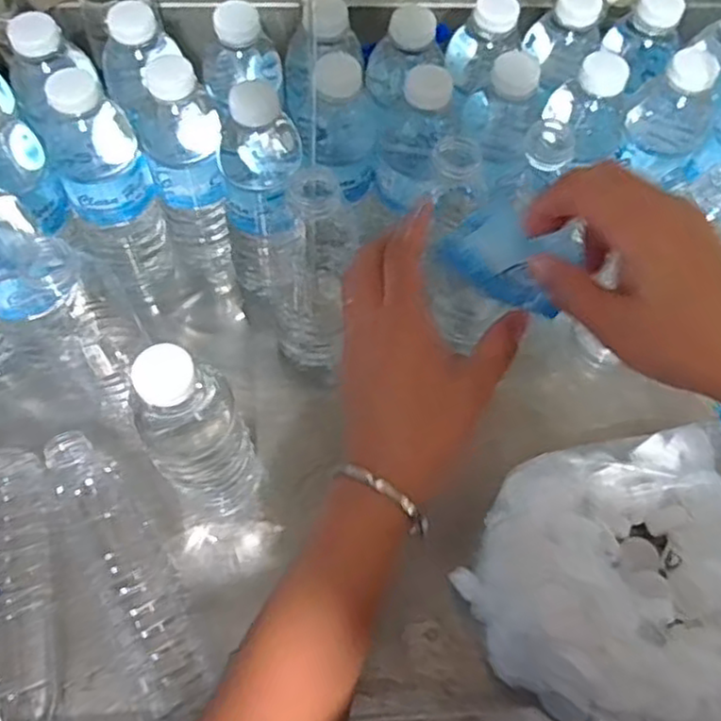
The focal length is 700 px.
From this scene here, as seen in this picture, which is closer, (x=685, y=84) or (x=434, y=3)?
(x=685, y=84)

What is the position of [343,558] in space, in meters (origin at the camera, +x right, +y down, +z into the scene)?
(-0.008, 0.090, 0.322)

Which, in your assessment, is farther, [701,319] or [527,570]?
[527,570]

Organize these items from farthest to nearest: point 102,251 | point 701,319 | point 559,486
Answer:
1. point 102,251
2. point 559,486
3. point 701,319

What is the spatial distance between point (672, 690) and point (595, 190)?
32.2 centimetres

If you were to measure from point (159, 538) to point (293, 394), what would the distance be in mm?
153

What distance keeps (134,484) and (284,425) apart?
0.122m

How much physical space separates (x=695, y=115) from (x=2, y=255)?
51.1 cm

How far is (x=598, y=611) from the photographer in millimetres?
458

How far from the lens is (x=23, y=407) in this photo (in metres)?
0.557

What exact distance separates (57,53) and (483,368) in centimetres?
35.6

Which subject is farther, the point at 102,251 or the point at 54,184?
the point at 102,251

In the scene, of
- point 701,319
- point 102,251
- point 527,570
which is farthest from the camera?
point 102,251

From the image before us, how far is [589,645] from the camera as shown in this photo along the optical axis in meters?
0.449

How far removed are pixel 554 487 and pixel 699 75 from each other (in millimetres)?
299

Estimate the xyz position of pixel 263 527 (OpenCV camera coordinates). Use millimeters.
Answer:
(-74, 126, 534)

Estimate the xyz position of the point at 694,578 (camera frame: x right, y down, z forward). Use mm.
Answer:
(226, 147, 480)

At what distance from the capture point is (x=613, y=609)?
46.2 cm

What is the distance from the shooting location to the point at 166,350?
350mm

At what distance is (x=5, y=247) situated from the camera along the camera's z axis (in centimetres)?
46.4

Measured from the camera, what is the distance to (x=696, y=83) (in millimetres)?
463

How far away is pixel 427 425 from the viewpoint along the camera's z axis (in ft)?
1.130

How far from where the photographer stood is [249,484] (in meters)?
0.538
